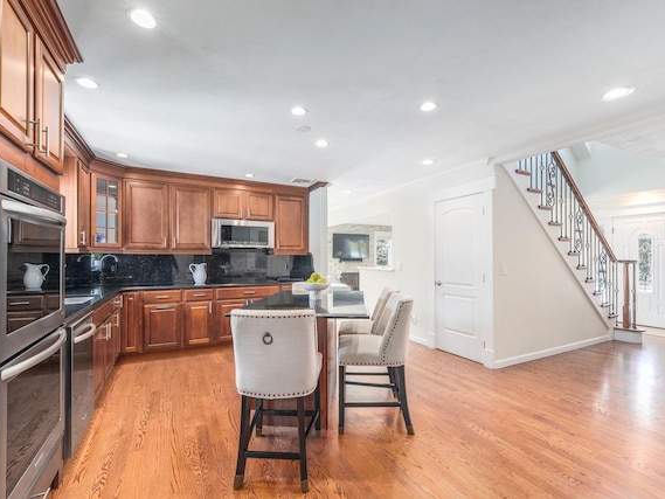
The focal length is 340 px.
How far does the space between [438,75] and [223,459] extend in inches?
107

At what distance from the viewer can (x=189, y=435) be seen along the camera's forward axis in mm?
2361

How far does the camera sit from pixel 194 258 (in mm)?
4951

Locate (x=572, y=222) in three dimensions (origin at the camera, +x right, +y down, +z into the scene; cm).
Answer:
(352, -40, 503)

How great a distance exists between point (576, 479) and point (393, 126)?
2.69 metres

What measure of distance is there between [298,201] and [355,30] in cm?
375

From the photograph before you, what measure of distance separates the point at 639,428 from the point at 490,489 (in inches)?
59.2

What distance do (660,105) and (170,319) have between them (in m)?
5.14

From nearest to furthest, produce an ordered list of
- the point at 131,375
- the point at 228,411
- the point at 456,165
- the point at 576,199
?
the point at 228,411 → the point at 131,375 → the point at 456,165 → the point at 576,199

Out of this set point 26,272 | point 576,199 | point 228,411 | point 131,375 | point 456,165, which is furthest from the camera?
point 576,199

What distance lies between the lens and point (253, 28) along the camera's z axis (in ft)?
5.47

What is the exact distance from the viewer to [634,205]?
604 cm

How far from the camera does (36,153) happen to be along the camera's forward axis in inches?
58.7

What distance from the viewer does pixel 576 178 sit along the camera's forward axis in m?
7.01

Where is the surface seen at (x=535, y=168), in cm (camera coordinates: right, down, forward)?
(265, -105, 446)

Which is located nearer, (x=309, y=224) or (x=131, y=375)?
(x=131, y=375)

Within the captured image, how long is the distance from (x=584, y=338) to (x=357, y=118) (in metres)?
4.44

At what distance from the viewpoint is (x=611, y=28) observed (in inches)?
65.7

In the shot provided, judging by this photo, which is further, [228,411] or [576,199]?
[576,199]

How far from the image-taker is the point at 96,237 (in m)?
3.98

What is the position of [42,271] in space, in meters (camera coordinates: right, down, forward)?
(-1.28, 0.10, 1.49)

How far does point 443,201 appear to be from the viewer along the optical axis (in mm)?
4497
